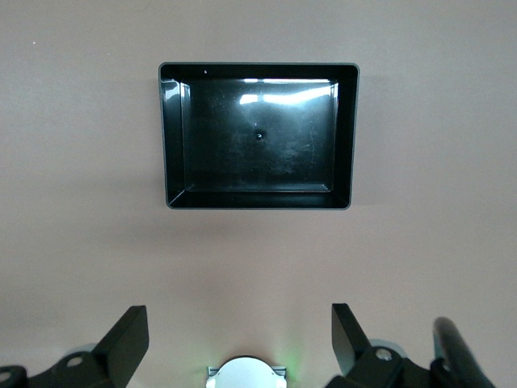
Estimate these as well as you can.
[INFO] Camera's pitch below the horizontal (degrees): 78 deg
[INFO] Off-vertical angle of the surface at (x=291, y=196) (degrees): 5 deg
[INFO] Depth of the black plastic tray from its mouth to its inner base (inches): 3.4 inches
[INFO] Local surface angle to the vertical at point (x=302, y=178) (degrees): 90 deg
